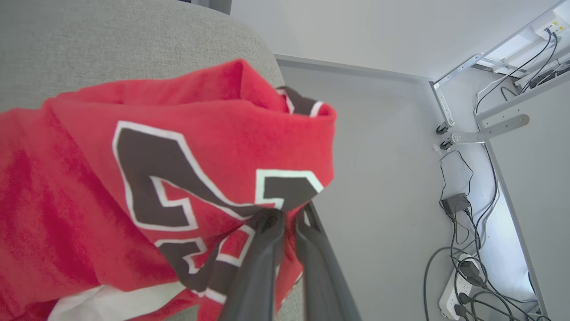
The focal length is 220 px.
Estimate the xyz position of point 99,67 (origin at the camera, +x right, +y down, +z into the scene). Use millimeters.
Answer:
(-185, -93, 215)

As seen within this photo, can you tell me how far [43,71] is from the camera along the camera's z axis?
0.629ft

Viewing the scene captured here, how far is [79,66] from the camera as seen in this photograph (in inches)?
8.15

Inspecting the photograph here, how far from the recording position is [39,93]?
0.184 m

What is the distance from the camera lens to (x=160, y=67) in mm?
243

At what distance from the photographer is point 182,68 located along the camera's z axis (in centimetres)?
25.4

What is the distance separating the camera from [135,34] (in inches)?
9.79

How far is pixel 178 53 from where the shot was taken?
10.32 inches

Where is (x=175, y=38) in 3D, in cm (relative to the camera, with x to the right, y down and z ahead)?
(-13.5, -15.2, 27.0)

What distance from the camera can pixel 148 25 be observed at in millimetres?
261

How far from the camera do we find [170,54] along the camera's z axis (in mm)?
257
